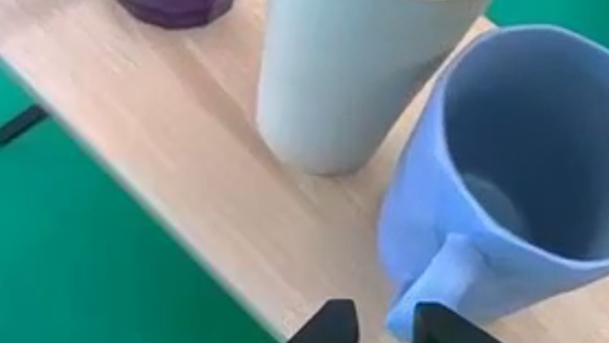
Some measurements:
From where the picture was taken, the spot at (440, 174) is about 21 centimeters away.
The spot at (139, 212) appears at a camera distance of 45 centimeters.
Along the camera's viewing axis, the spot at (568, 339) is 30 centimeters out.
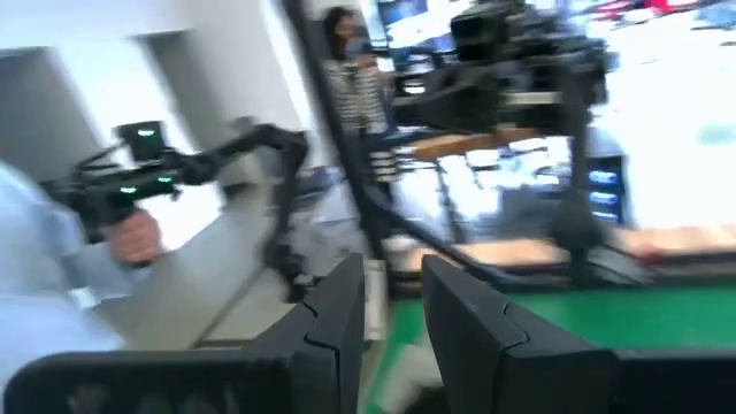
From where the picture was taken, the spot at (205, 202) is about 379 centimeters away.
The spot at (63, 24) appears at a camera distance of 290 centimeters.
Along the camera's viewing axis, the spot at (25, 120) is 281 centimeters out.
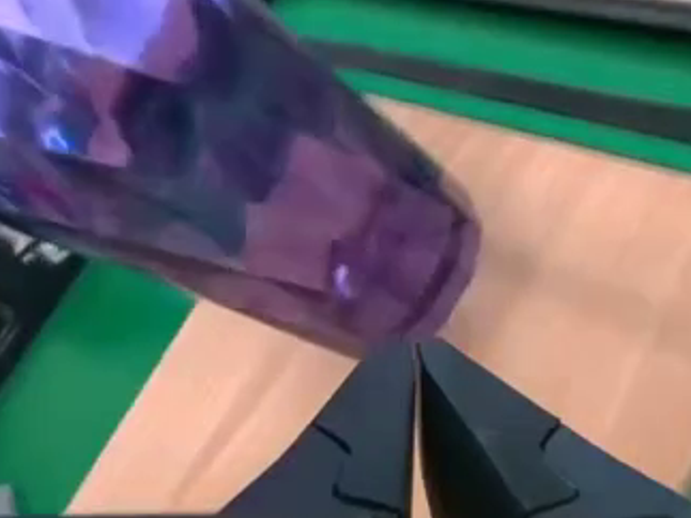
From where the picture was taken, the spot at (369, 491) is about 6 centimeters away.
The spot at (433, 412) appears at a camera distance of 9 centimeters.
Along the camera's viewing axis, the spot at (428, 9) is 54 centimeters out.
